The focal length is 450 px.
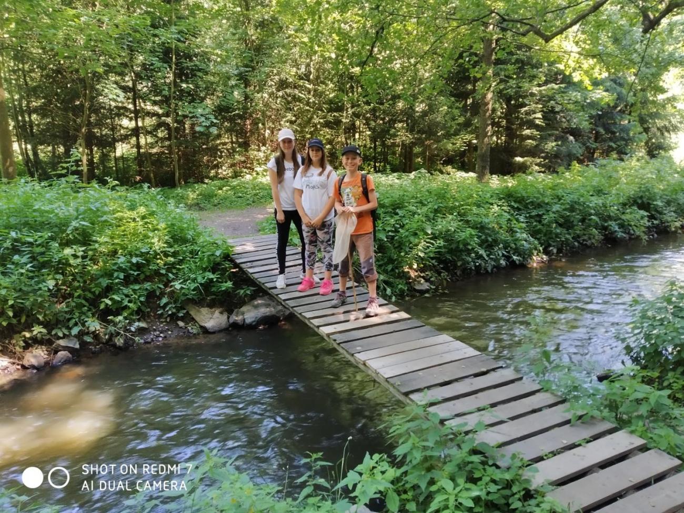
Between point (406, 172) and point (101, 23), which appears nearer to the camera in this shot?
point (101, 23)

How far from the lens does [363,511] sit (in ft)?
9.93

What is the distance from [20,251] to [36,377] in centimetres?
210

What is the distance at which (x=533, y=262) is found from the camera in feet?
35.5

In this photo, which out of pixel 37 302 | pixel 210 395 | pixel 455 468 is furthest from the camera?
pixel 37 302

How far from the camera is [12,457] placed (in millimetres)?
4262

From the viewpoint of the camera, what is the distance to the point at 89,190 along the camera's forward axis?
29.0ft

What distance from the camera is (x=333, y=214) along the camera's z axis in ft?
19.2

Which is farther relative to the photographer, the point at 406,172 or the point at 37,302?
the point at 406,172

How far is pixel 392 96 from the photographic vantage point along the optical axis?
64.8 ft

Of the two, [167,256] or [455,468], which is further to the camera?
[167,256]

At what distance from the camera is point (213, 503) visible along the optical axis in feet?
8.48

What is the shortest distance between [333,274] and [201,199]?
953cm

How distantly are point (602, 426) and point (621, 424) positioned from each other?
0.39 meters

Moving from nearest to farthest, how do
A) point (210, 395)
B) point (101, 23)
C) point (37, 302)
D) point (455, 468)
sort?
point (455, 468) < point (210, 395) < point (37, 302) < point (101, 23)

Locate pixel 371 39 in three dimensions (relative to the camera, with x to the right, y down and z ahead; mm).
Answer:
(583, -4249, 8734)

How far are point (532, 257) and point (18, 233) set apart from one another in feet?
34.1

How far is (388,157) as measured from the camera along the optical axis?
23312 mm

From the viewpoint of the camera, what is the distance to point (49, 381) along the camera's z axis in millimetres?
5789

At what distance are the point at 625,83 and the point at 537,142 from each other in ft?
12.7

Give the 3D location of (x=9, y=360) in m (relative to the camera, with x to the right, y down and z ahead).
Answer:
(-4.51, 1.41, 6.04)

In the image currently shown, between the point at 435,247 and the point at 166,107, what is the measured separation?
12910mm

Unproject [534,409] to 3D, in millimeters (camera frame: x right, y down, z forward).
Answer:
(1556, 1236, 3596)
